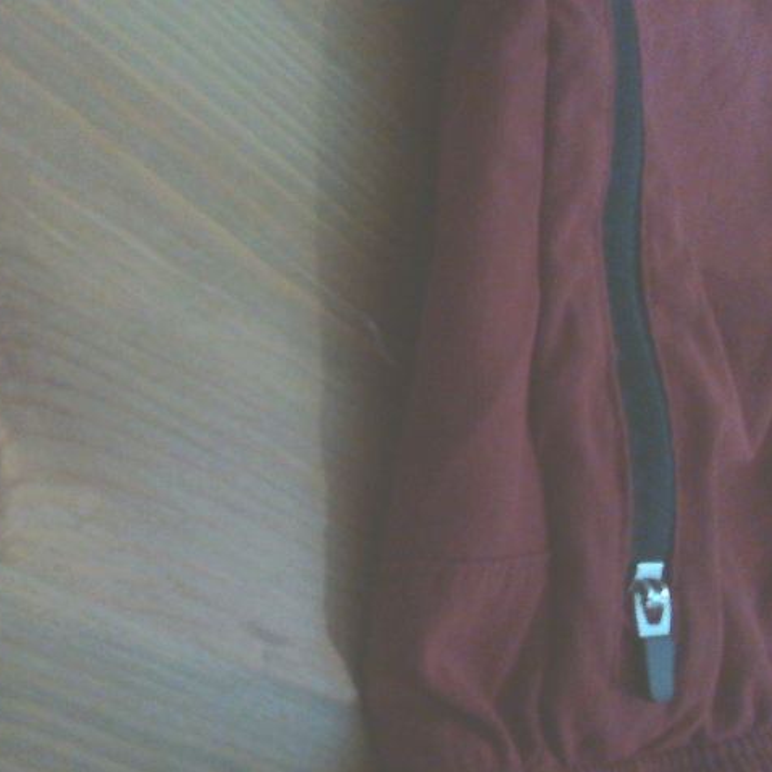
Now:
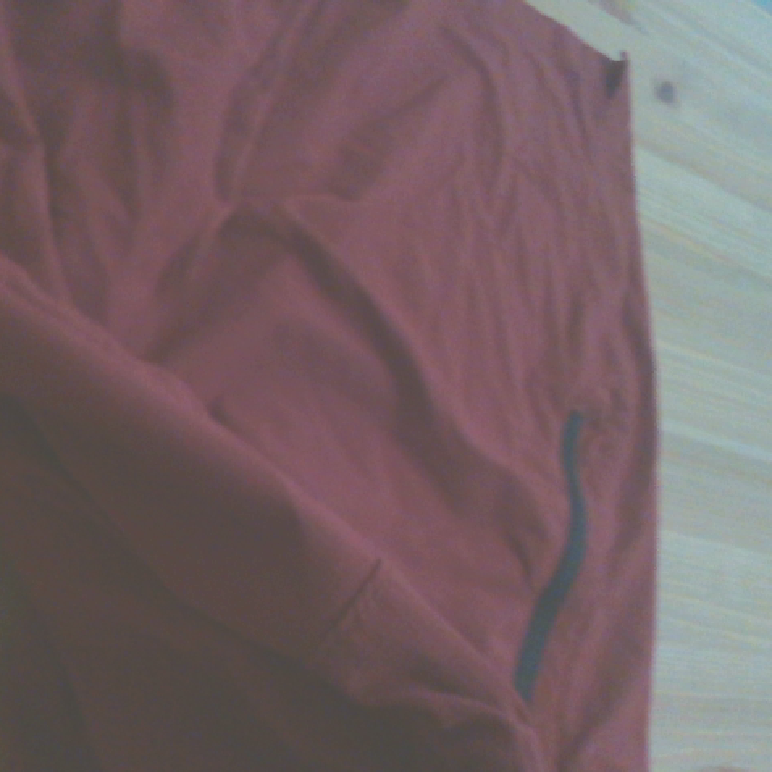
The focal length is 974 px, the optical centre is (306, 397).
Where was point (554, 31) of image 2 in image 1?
out of view
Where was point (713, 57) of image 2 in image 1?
out of view
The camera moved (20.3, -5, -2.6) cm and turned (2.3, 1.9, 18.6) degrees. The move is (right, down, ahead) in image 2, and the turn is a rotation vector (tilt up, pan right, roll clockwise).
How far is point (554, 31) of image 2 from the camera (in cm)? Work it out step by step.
Match in image 1: out of view, so can't triangulate
Estimated depth ≈ 49.7 cm
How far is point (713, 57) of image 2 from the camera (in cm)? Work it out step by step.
Match in image 1: out of view, so can't triangulate
Estimated depth ≈ 58.7 cm
